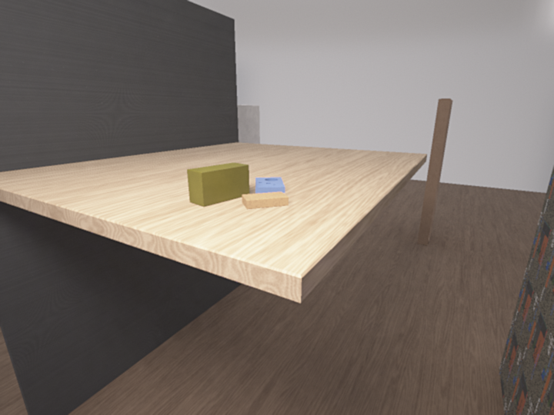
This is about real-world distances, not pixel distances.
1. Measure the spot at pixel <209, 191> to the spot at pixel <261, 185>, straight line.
0.119 m.
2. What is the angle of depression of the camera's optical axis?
17°.
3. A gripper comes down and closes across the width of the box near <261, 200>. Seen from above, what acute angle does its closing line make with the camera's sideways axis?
72°.
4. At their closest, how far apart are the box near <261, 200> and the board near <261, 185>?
0.048 m.
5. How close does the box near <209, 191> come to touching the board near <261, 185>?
0.017 m.
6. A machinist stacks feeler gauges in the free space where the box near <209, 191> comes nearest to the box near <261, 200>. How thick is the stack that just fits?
0.028 m.
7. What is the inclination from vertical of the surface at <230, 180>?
0°.
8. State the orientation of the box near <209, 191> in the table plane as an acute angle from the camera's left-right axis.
48°.
